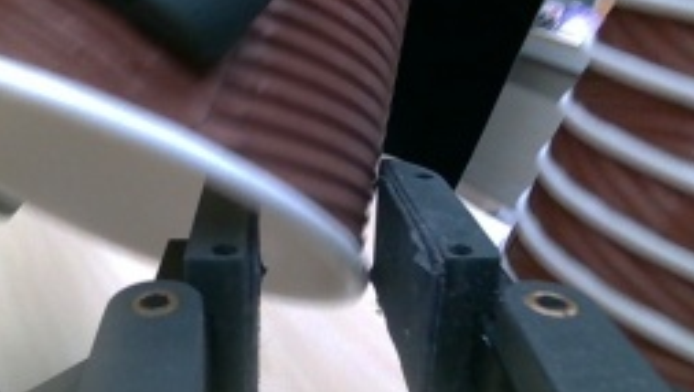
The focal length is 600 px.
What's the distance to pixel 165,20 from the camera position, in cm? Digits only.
7.4
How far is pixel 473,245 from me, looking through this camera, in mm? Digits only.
81
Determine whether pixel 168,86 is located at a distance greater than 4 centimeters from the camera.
yes
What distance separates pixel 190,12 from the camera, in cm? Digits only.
7.4
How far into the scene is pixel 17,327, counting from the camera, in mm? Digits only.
303
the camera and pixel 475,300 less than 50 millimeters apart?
no
